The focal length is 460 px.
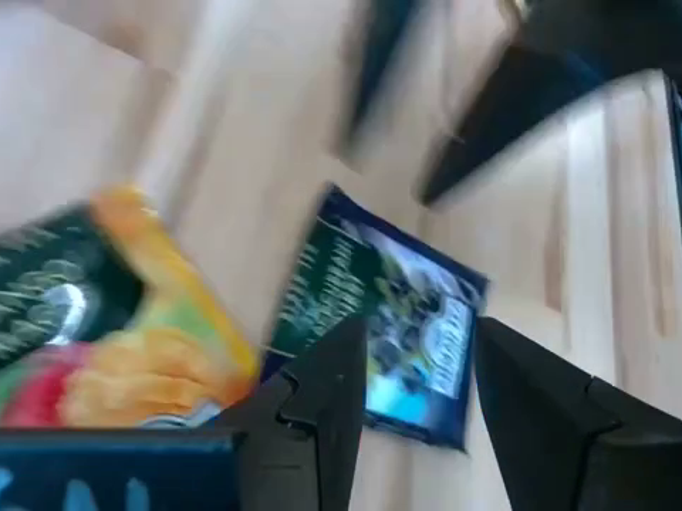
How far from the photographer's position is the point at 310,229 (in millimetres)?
139

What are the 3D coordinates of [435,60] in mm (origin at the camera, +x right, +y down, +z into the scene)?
(40, -81, 189)

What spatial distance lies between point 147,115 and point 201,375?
0.220 feet

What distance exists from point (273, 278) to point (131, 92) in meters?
0.06

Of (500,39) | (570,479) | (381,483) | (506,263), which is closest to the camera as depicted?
(570,479)

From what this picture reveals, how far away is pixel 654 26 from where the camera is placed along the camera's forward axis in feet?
0.31

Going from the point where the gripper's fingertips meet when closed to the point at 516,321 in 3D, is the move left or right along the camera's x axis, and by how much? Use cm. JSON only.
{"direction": "right", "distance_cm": 4.9}

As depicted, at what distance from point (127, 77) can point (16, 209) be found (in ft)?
0.14

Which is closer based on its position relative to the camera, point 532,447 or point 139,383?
point 532,447

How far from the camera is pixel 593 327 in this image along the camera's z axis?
207 millimetres

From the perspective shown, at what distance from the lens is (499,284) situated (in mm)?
179

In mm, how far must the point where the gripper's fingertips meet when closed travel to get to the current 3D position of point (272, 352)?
43

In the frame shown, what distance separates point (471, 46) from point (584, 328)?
140mm

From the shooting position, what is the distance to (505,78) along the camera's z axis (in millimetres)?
115

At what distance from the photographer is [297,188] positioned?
14.2 cm

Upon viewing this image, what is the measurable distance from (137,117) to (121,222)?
0.03 m

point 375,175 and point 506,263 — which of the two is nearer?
point 375,175

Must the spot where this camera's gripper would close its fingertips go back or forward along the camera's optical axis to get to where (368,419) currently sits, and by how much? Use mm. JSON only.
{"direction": "forward", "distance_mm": 26}

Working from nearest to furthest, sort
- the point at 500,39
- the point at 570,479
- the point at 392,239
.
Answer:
1. the point at 570,479
2. the point at 392,239
3. the point at 500,39

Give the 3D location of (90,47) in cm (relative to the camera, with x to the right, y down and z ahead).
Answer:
(-6.1, -5.1, 12.0)

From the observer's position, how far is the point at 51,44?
0.12 metres

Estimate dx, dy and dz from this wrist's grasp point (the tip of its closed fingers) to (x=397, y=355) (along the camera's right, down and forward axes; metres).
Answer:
(-0.004, 0.011, 0.034)

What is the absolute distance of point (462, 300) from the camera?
0.534ft

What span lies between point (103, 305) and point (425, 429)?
3.79 inches

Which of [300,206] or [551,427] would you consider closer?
[551,427]

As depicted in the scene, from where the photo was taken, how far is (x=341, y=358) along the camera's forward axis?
0.08m

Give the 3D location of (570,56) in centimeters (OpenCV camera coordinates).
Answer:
(5.5, -4.8, 10.5)
